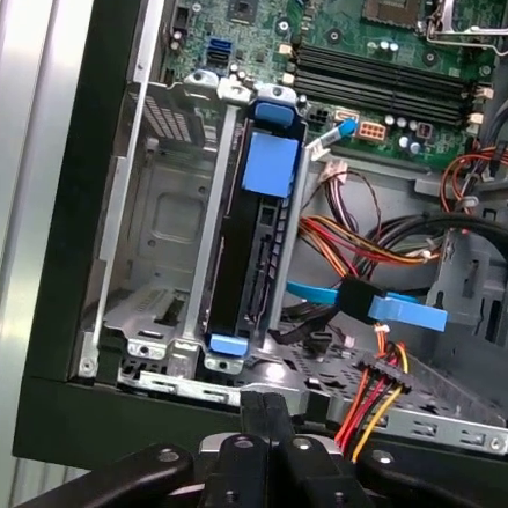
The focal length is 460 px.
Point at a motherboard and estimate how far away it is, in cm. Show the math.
Position in the image: (323, 24)
Edge pixels: (174, 18), (494, 64)
Span in pixels = √((494 − 174)² + (64 − 18)²) = 323 px
Actual span ≈ 24.3 cm
Depth = focal length × actual span / span in pixels = 460 × 24.3 / 323 = 34.6 cm
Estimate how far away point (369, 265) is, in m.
0.30
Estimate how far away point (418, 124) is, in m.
0.34
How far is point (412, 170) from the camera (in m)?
0.36
